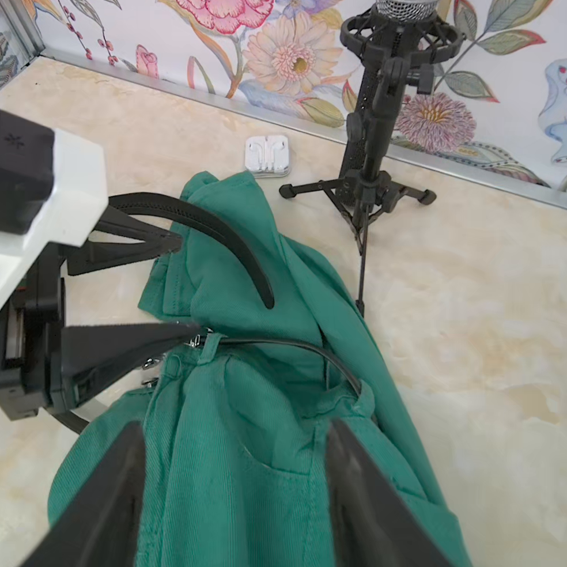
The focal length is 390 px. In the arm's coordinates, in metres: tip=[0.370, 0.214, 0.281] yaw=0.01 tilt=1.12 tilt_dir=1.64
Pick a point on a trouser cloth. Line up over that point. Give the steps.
Trouser cloth: pixel (233, 464)
Going straight down, the gripper lands at: (266, 507)
Error right in the picture ≈ -0.020 m
Error up in the picture ≈ 0.019 m
Picture right, in the arm's axes = (cos(yaw), sin(yaw)) = (cos(0.01), sin(0.01)) = (1.000, 0.010)
Picture up, in the arm's axes = (-sin(yaw), cos(yaw)) = (-0.010, 1.000)
Move = error right · picture right + error up · picture up = -0.020 · (1.000, 0.010) + 0.019 · (-0.010, 1.000) = (-0.020, 0.019) m
Goal = tip + move = (0.370, 0.214) + (-0.020, 0.019) = (0.350, 0.233) m
Distance to move = √((-0.020)² + 0.019²) = 0.028 m
Lined up to begin with (within 0.02 m)? 0.028 ≥ 0.02, so no
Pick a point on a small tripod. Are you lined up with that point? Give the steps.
Small tripod: pixel (382, 124)
Going straight down, the gripper lands at: (266, 507)
Error right in the picture ≈ 0.102 m
Error up in the picture ≈ 0.224 m
Picture right, in the arm's axes = (cos(yaw), sin(yaw)) = (cos(0.01), sin(0.01)) = (1.000, 0.010)
Picture up, in the arm's axes = (-sin(yaw), cos(yaw)) = (-0.010, 1.000)
Move = error right · picture right + error up · picture up = 0.102 · (1.000, 0.010) + 0.224 · (-0.010, 1.000) = (0.100, 0.225) m
Goal = tip + move = (0.370, 0.214) + (0.100, 0.225) = (0.470, 0.439) m
Distance to move = √(0.100² + 0.225²) = 0.246 m
Lined up (within 0.02 m)? 0.246 ≥ 0.02, so no
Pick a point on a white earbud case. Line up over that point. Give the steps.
White earbud case: pixel (267, 156)
Going straight down, the gripper lands at: (266, 507)
Error right in the picture ≈ 0.013 m
Error up in the picture ≈ 0.350 m
Picture right, in the arm's axes = (cos(yaw), sin(yaw)) = (cos(0.01), sin(0.01)) = (1.000, 0.010)
Picture up, in the arm's axes = (-sin(yaw), cos(yaw)) = (-0.010, 1.000)
Move = error right · picture right + error up · picture up = 0.013 · (1.000, 0.010) + 0.350 · (-0.010, 1.000) = (0.009, 0.350) m
Goal = tip + move = (0.370, 0.214) + (0.009, 0.350) = (0.379, 0.564) m
Distance to move = √(0.009² + 0.350²) = 0.350 m
Lined up to begin with (within 0.02 m)? 0.350 ≥ 0.02, so no
